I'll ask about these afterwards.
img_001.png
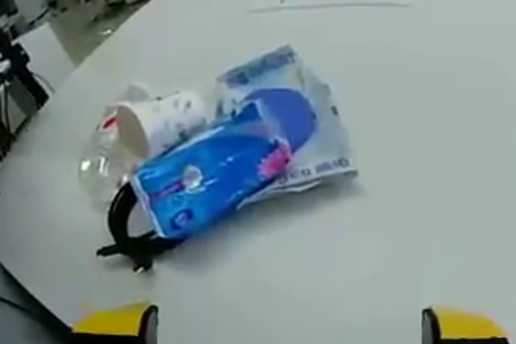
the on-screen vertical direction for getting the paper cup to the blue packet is down
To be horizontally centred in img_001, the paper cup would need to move right.
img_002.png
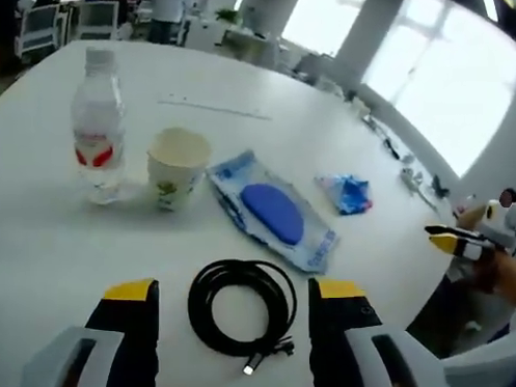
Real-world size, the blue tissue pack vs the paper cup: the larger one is the blue tissue pack.
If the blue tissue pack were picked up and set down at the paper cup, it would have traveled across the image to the left.
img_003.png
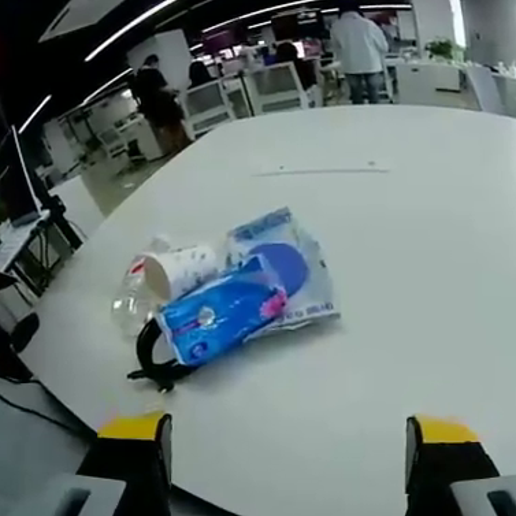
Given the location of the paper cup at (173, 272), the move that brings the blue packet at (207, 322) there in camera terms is 50 millimetres to the left, 53 millimetres up and 29 millimetres forward.
